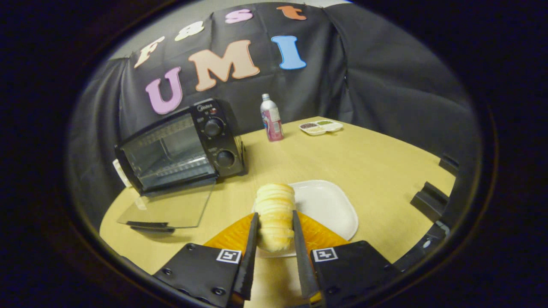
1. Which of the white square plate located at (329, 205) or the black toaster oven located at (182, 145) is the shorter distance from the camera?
white square plate
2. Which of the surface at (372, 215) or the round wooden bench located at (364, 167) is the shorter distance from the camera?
surface at (372, 215)
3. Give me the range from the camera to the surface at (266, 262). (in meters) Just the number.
0.118
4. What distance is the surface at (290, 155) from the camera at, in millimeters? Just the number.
402
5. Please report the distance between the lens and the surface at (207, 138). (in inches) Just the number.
10.1
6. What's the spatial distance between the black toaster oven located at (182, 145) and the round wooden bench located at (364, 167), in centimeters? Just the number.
57.2
